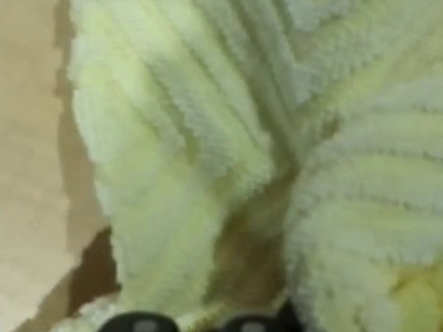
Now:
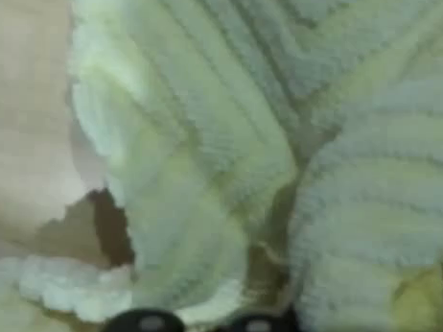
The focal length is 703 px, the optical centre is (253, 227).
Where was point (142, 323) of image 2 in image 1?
on the gripper
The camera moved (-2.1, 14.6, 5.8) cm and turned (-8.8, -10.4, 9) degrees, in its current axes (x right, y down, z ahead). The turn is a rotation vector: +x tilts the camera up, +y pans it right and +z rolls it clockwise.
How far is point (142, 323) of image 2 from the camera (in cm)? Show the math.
Same point in image 1: it moves with the camera, so can't triangulate
Depth by eye ≈ 12.4 cm
